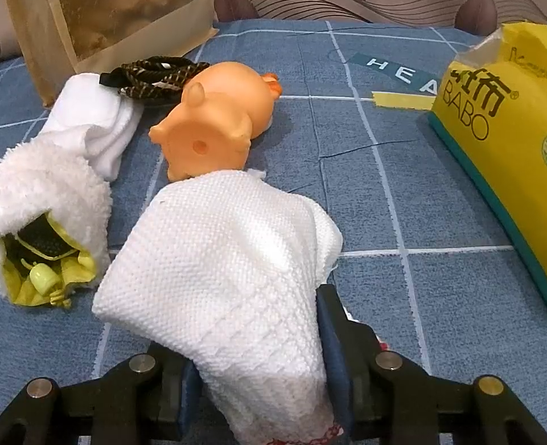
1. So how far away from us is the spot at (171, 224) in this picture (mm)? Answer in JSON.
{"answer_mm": 91}
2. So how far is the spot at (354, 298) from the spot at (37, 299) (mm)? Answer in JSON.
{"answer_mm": 132}
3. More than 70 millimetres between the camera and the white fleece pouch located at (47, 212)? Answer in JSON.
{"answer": true}
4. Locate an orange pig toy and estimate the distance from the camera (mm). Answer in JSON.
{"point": [218, 115], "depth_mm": 148}
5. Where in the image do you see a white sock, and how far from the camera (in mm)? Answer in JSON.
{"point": [93, 127], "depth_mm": 161}
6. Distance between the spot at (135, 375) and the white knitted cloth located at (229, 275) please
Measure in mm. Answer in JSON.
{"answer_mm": 35}
